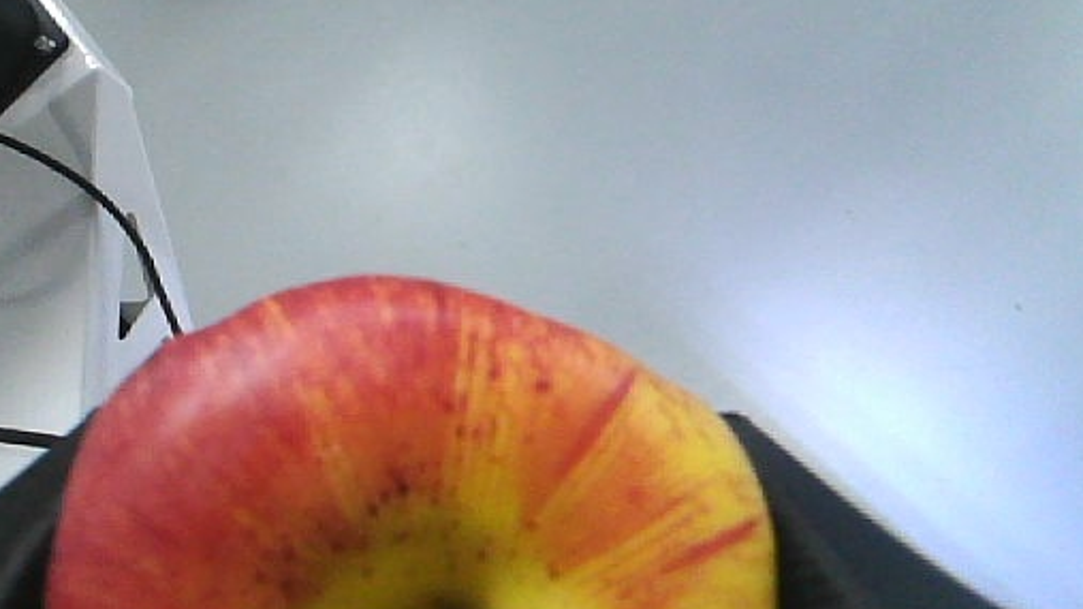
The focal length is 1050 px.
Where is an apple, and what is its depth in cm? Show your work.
Pixel: (387, 522)
Edge pixels: (60, 523), (770, 523)
Span in the image = 770 − 60 = 710 px
True span ≈ 6.1 cm
Distance = focal length × true span ÷ span in the image = 1050 × 6.1 ÷ 710 = 9.0 cm
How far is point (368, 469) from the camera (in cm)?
8.7
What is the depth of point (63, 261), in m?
0.515
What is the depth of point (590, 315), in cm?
119.1
